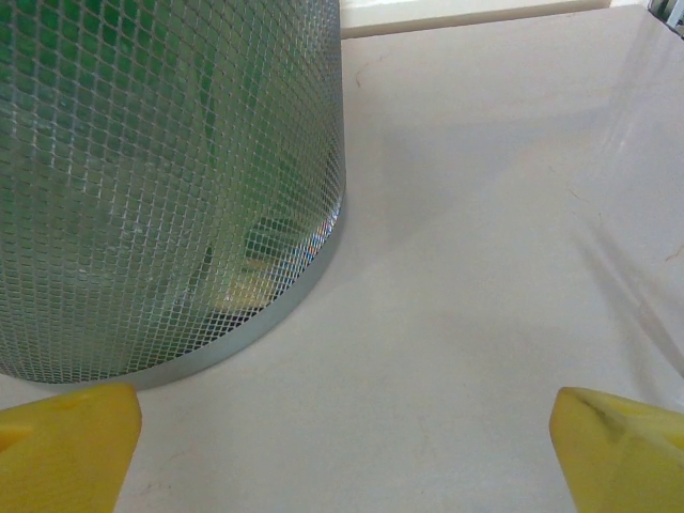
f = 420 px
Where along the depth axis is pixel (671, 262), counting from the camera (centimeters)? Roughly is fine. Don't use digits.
nineteen centimetres
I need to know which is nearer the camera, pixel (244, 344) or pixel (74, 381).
pixel (74, 381)
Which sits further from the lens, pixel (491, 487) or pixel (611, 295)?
pixel (611, 295)
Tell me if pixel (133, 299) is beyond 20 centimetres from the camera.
no
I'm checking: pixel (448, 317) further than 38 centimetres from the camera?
no
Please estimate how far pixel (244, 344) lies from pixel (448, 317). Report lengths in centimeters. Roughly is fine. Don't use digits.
nine centimetres
